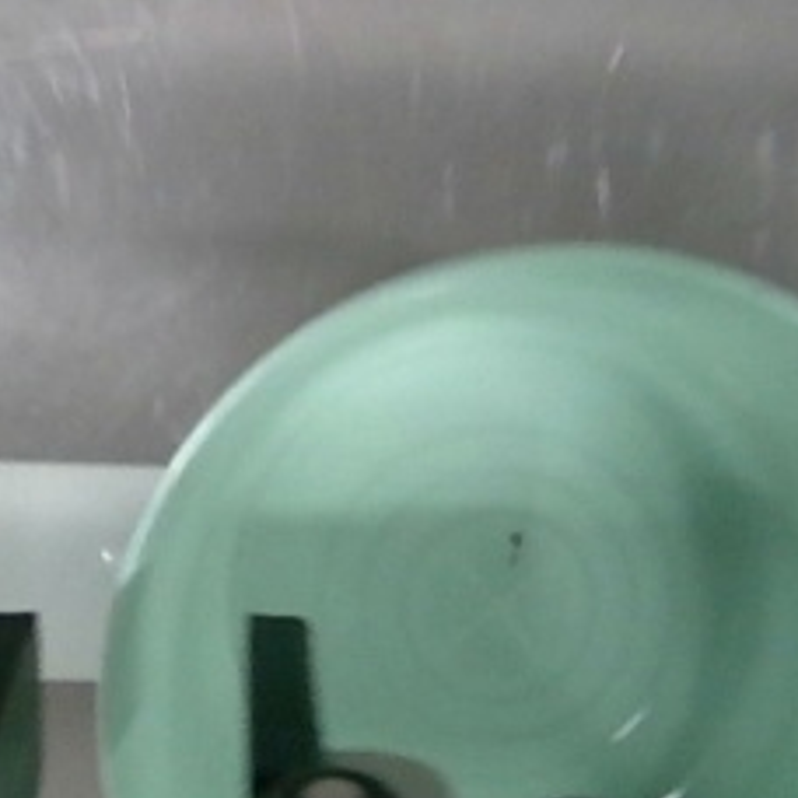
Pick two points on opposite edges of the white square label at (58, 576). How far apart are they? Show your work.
Actual size ≈ 3.5 cm
Edges: (54, 681), (63, 464)
Size in the image = √((63 − 54)² + (681 − 464)²) = 217 px
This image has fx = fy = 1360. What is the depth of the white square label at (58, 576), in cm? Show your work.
Depth = focal length × actual size / size in the image = 1360 × 3.5 / 217 = 21.9 cm
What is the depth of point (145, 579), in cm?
19.4
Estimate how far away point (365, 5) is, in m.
0.213
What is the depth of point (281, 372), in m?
0.208
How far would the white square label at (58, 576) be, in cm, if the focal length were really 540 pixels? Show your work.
Depth = focal length × actual size / size in the image = 540 × 3.5 / 217 = 8.7 cm
